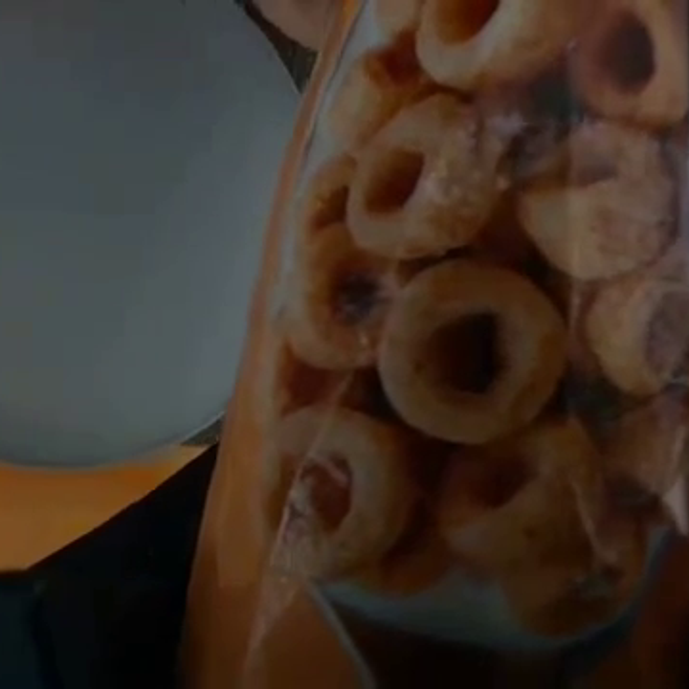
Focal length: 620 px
Edge to edge, the bagel at (471, 355) spans 16 millimeters.
The distance from the camera to the bagel at (471, 355) is 55 millimeters.
